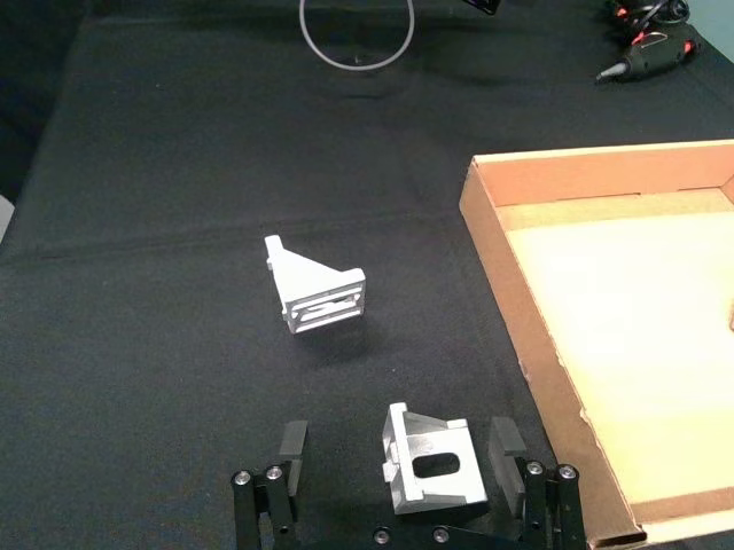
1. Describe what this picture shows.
A robot gripper is positioned around a silvery angle bracket on a black cloth, with a similar bracket further away, an open box to the right, and a black tool and a light-coloured cable near the top.
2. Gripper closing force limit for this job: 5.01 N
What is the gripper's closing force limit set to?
The closing force limit is set to 5.01 N.
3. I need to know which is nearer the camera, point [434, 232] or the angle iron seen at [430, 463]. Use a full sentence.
Of the two, point [434, 232] and the angle iron seen at [430, 463], the one nearest the camera is the angle iron seen at [430, 463].
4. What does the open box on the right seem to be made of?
It seems to be made of cardboard.
